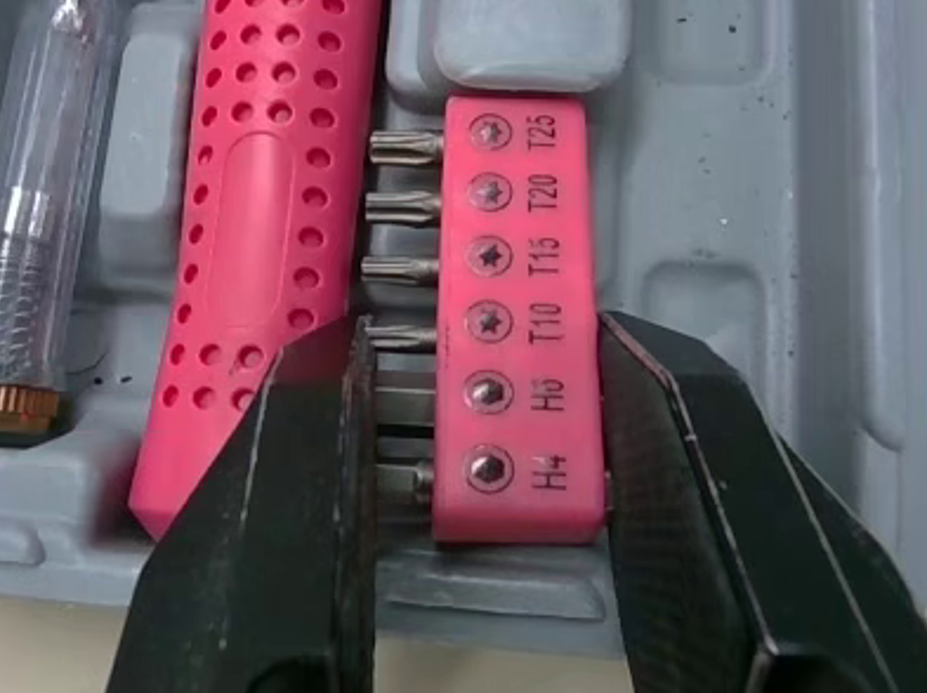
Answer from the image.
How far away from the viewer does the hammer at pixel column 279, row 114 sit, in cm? 10.5 cm.
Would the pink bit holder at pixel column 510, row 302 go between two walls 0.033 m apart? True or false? True.
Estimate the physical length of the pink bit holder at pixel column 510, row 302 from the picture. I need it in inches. 1.9 in.
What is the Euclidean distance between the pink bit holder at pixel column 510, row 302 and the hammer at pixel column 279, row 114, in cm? 3.4 cm.
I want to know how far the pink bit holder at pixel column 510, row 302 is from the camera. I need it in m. 0.096 m.
